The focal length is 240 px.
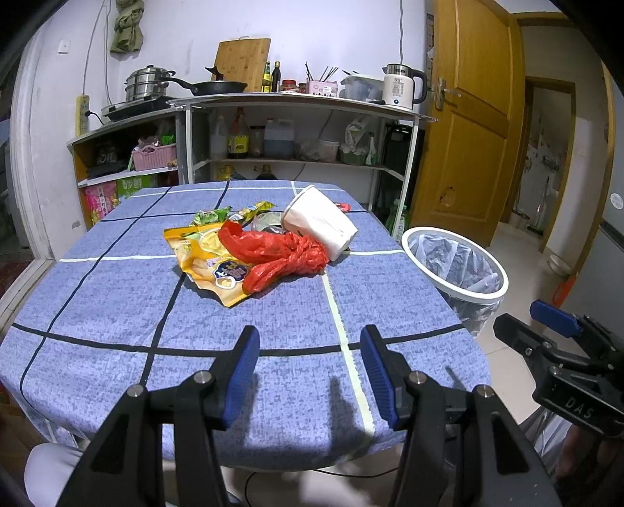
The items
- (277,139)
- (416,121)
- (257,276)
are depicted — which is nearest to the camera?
(257,276)

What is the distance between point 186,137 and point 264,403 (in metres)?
1.04

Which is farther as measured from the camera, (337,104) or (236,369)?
(337,104)

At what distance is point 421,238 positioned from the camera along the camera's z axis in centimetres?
48.8

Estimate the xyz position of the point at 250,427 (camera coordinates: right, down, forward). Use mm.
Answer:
(-38, 104, 128)

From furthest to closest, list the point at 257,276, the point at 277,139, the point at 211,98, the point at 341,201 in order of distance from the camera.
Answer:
the point at 277,139, the point at 211,98, the point at 341,201, the point at 257,276

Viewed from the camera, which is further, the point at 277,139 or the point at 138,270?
the point at 277,139

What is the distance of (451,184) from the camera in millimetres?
1125

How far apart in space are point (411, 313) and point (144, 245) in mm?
370

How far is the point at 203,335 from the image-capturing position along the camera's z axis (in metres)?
0.19

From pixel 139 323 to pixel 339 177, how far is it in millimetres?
1435

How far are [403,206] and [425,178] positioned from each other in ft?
0.69

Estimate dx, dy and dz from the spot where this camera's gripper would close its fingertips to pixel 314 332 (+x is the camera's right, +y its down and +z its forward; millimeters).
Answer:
(6, 23, 75)

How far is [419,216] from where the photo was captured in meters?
1.21

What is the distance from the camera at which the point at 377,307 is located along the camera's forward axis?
0.791 ft

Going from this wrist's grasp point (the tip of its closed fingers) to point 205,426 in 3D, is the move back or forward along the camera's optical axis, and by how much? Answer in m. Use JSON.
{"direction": "back", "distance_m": 0.076}

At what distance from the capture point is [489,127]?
92.2 cm

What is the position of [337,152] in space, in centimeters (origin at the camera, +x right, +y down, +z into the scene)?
(16.3, -64.2, 122.4)

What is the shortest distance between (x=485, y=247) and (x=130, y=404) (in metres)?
1.95

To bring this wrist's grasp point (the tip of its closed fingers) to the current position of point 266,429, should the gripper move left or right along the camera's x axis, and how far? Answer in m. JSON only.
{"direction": "left", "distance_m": 0.027}

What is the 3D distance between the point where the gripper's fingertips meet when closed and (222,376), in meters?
0.06

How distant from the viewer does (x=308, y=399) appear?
152mm

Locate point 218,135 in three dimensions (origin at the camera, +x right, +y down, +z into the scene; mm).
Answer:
(-465, -681, 1042)

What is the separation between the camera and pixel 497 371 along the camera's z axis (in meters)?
0.59

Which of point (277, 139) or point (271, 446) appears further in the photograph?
point (277, 139)

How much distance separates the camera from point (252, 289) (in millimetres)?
229

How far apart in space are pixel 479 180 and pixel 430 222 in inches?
17.70
